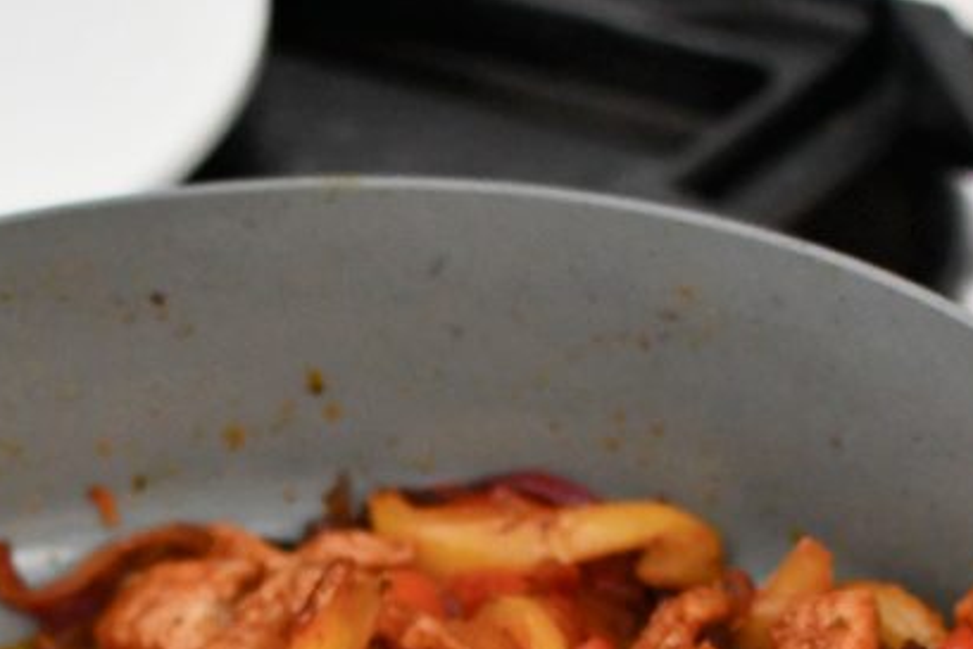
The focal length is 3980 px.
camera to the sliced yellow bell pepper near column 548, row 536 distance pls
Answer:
About 69.5 cm from the camera.
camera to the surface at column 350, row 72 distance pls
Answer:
About 87.6 cm from the camera.
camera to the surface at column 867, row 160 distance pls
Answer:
About 78.5 cm from the camera.
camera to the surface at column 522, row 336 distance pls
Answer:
About 70.3 cm from the camera.
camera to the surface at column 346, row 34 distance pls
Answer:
About 88.1 cm from the camera.
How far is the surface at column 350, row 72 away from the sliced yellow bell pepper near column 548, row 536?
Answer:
They're about 21.8 cm apart.
